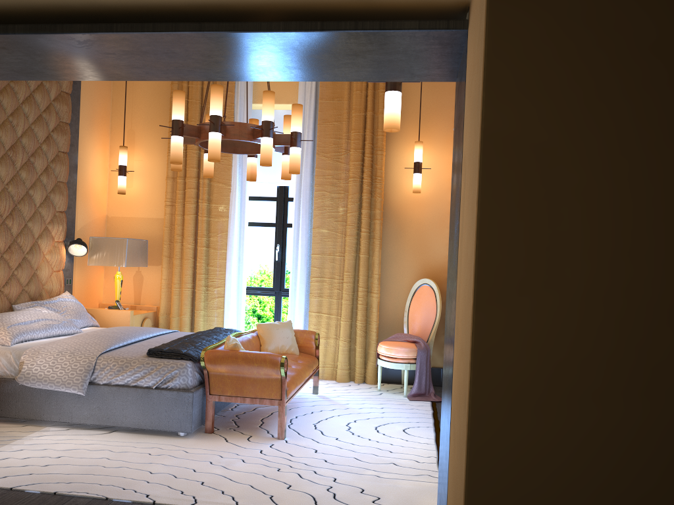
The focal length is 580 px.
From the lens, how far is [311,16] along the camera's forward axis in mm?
2194

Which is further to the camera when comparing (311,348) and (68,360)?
(311,348)

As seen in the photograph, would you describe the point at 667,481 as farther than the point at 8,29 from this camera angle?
No

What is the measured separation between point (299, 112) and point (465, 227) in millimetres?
2965

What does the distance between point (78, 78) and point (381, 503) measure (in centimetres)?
264

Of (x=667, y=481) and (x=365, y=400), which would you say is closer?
(x=667, y=481)

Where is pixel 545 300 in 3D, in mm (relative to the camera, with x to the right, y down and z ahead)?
(526, 89, 1472)

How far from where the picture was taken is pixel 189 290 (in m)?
6.38

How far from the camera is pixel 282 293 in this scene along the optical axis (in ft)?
22.0

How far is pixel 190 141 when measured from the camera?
15.1ft

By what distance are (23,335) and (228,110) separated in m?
3.16

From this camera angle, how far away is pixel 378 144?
615cm

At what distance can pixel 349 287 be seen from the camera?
242 inches

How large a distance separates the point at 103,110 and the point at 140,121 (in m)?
0.40

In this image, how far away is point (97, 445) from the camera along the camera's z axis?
3.82 m

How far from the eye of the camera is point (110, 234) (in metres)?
6.73

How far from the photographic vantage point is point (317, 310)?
6274 mm

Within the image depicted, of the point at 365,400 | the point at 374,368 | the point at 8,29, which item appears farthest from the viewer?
the point at 374,368

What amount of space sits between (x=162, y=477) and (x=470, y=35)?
9.19ft

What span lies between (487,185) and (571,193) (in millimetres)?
208

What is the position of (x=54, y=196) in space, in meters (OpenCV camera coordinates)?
(-2.71, -0.65, 5.61)

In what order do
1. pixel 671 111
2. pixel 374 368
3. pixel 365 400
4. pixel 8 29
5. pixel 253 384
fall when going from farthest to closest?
pixel 374 368 → pixel 365 400 → pixel 253 384 → pixel 8 29 → pixel 671 111

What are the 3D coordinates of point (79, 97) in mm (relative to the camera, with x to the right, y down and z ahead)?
(-2651, -1721, 6004)
